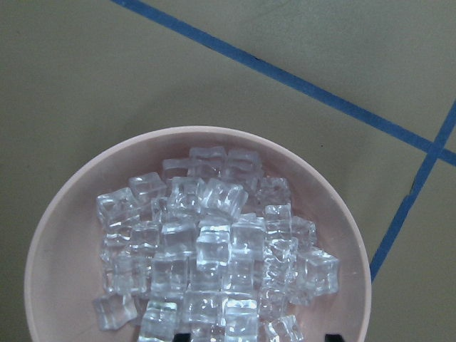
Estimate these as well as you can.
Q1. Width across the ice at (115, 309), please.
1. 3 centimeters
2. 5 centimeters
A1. 1

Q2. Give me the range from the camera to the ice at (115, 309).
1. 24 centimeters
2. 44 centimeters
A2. 1

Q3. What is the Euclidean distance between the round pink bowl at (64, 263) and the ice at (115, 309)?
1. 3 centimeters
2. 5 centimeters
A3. 2

